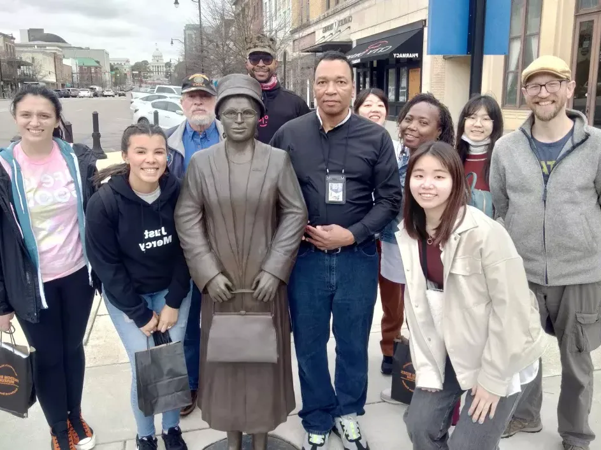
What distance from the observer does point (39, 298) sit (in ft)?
8.13

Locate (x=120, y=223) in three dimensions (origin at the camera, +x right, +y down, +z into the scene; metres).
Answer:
(-0.85, -0.01, 2.38)

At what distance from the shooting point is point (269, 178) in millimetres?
2358

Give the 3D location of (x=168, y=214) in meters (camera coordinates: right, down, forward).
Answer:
(-0.64, -0.05, 2.47)

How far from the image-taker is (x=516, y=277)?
202 cm

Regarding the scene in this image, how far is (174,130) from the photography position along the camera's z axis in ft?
11.3

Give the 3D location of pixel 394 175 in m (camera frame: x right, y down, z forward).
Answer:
(0.49, -0.26, 2.67)

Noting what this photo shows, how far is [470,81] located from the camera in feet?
11.0

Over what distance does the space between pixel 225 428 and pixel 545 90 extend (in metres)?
2.26

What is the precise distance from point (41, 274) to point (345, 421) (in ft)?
5.85

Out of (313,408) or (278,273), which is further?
(313,408)

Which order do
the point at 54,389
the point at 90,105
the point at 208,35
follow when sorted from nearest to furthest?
the point at 54,389 < the point at 208,35 < the point at 90,105

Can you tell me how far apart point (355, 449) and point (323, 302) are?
0.85 m

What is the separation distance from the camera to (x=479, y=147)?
3.05 m

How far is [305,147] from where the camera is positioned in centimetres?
263

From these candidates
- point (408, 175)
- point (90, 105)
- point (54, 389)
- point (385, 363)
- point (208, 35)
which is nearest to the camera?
point (408, 175)

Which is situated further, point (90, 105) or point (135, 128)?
point (90, 105)

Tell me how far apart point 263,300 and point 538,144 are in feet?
5.22

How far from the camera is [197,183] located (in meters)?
2.38

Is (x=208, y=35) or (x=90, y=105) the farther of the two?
(x=90, y=105)

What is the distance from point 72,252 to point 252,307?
3.23ft

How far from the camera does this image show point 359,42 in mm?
20862

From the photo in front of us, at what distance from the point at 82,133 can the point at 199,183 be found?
17.9 metres
